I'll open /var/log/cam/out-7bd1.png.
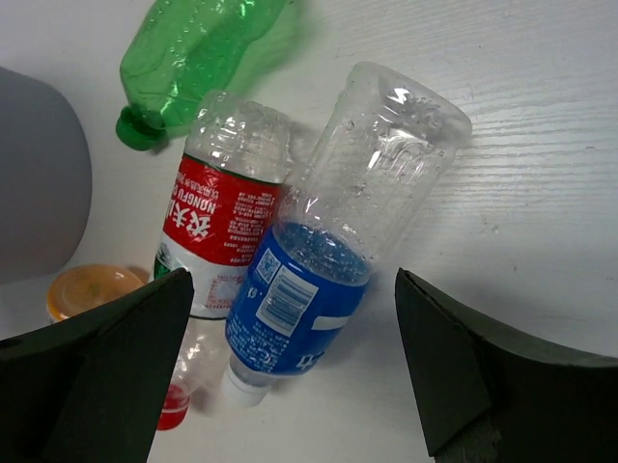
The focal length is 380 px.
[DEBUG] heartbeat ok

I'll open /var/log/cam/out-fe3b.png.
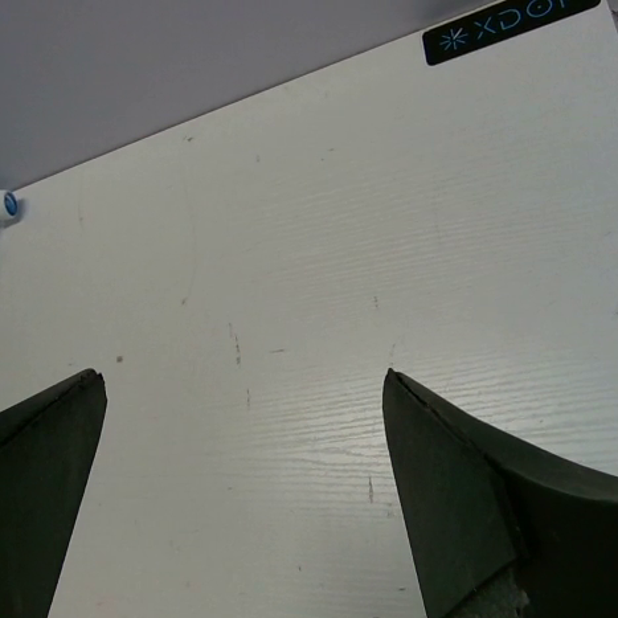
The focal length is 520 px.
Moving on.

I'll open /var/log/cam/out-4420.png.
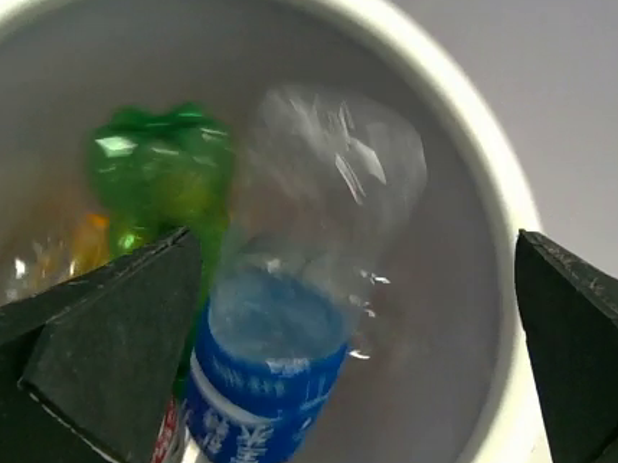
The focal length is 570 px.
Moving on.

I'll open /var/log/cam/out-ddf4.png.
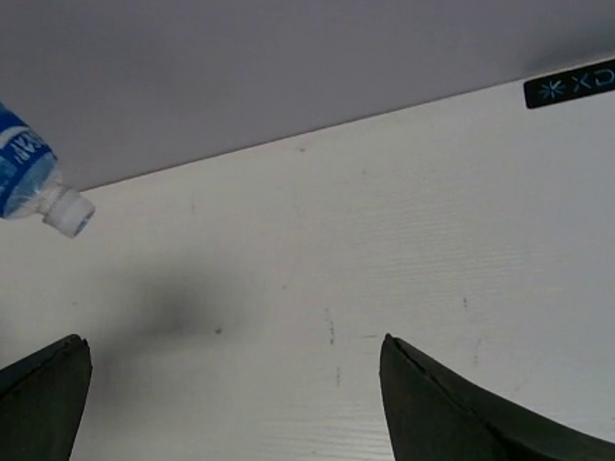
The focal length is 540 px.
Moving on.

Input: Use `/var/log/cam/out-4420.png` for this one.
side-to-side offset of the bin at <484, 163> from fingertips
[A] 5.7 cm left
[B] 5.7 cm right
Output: [B]
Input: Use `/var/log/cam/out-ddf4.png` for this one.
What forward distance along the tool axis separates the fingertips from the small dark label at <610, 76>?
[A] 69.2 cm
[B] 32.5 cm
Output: [B]
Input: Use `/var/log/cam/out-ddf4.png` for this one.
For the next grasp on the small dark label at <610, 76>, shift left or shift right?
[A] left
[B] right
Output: [B]
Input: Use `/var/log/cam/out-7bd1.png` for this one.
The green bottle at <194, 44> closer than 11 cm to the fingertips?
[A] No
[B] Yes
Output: [A]
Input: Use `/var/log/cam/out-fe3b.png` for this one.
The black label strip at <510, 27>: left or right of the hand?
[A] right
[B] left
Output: [A]
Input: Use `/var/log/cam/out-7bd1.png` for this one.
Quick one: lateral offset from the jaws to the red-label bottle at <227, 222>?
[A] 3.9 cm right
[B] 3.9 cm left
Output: [B]
